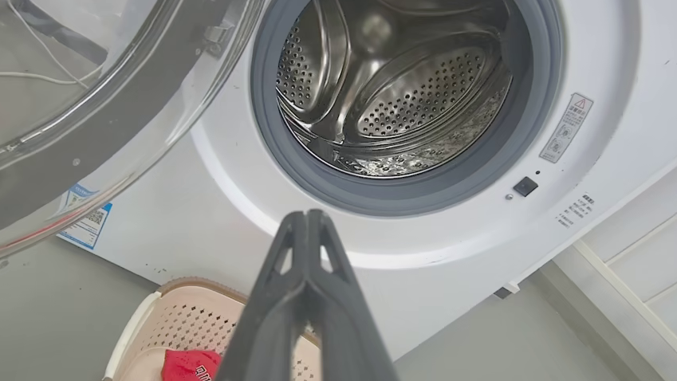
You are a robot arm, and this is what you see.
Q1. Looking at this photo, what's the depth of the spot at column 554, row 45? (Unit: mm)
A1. 420 millimetres

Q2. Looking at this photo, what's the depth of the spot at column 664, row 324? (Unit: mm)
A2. 1665 millimetres

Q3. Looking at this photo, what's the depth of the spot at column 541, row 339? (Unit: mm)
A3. 1358 millimetres

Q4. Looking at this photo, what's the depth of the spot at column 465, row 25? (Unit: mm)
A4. 758 millimetres

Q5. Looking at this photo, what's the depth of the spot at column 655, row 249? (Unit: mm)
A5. 1688 millimetres

